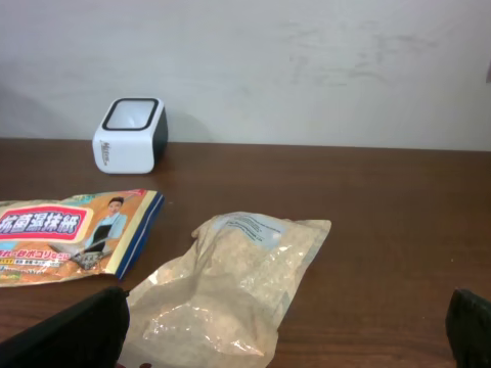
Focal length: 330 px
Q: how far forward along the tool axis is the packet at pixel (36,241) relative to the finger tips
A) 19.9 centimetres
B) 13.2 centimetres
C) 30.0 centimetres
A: A
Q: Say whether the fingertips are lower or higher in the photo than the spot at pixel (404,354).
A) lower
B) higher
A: B
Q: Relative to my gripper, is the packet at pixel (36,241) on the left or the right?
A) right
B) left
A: B
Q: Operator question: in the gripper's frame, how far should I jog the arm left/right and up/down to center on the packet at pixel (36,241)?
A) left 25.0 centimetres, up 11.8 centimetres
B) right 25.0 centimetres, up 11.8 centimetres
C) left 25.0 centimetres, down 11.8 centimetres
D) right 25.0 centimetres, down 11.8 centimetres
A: C
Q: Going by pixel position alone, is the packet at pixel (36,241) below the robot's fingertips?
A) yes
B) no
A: B
